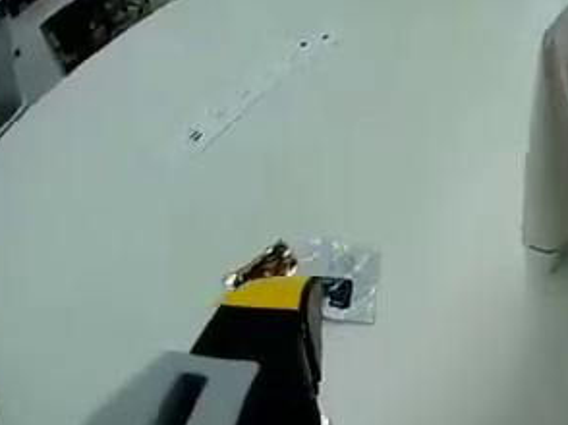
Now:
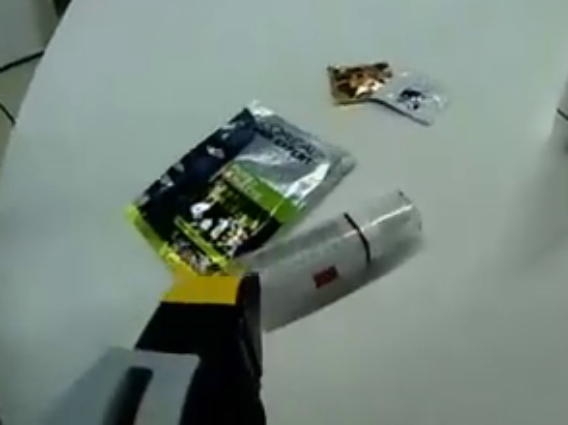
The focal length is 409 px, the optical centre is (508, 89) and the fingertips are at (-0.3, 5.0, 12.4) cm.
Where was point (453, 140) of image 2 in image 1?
[413, 334]
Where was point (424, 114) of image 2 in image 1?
[360, 312]
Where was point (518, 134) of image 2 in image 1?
[484, 281]
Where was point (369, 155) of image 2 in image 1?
[335, 407]
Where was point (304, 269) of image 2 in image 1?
out of view
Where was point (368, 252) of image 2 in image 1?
out of view
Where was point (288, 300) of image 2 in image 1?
out of view
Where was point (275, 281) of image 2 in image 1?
out of view
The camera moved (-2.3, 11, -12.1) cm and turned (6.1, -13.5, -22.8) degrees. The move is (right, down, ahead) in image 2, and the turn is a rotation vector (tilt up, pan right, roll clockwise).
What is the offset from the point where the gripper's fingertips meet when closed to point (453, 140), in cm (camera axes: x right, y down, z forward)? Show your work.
In image 1: (413, 334)
Lens distortion: too large to triangulate
Estimated depth ≈ 34.3 cm
Right of the camera = (x − centre x) × depth ÷ focal length = (453 − 508) × 34.3 ÷ 409 = -4.6 cm
Down from the camera = (y − centre y) × depth ÷ focal length = (140 − 89) × 34.3 ÷ 409 = 4.3 cm
Offset = (right, down, depth) − fingertips = (-4.6, 4.3, 34.3) − (-0.3, 5.0, 12.4) = (-4.3, -0.7, 21.9) cm
Between the fingers? no
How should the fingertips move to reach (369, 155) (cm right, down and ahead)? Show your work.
In image 1: (335, 407)
Lens distortion: too large to triangulate
Estimated depth ≈ 30.7 cm
Right of the camera ≈ -10.9 cm
Down from the camera ≈ 5.2 cm
Offset = (right, down, depth) − fingertips = (-10.9, 5.2, 30.7) − (-0.3, 5.0, 12.4) = (-10.6, 0.2, 18.3) cm
Between the fingers? no
